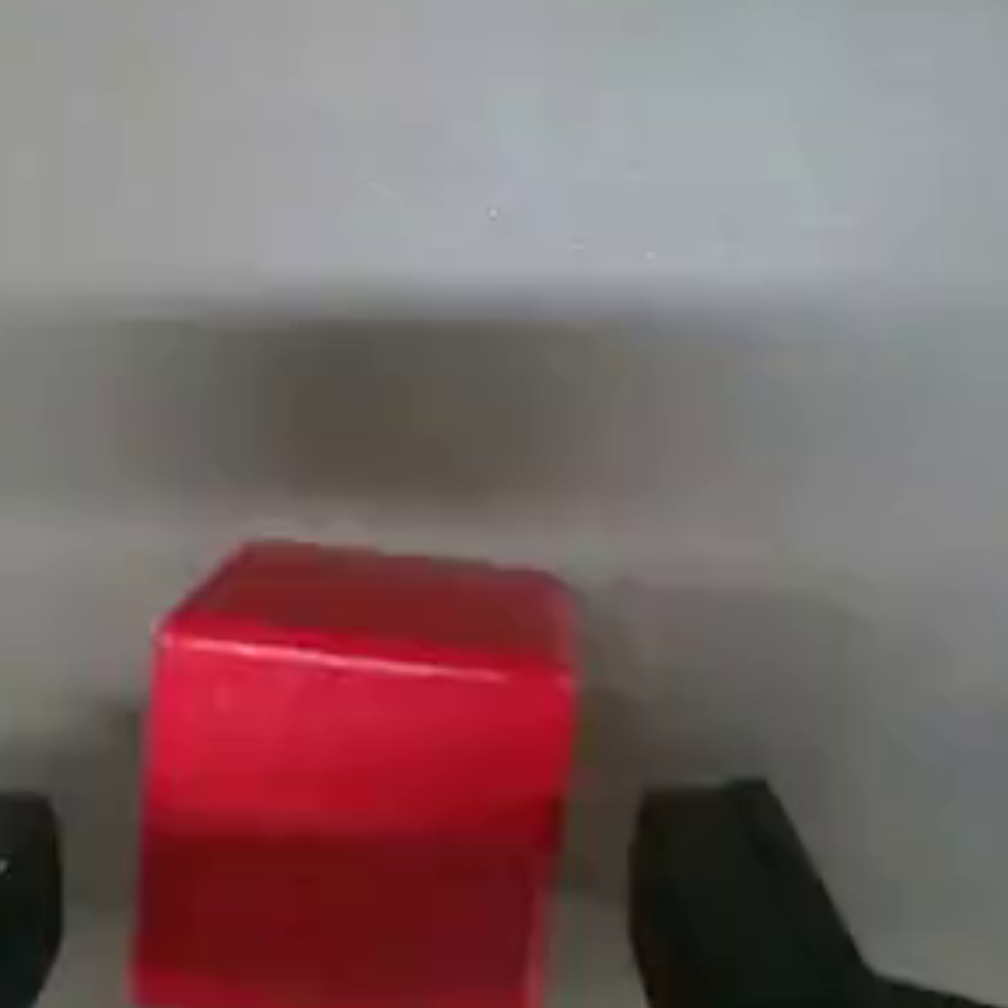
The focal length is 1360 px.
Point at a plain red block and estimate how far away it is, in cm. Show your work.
Pixel: (351, 792)
Edges: (140, 767), (560, 822)
Size in the image = sqrt((560 - 140)^2 + (822 - 767)^2) = 424 px
True size: about 4.9 cm
Distance = focal length * true size / size in the image = 1360 * 4.9 / 424 = 15.7 cm
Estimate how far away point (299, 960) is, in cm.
15.7
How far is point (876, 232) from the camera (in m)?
0.20
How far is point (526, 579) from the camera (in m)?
0.20
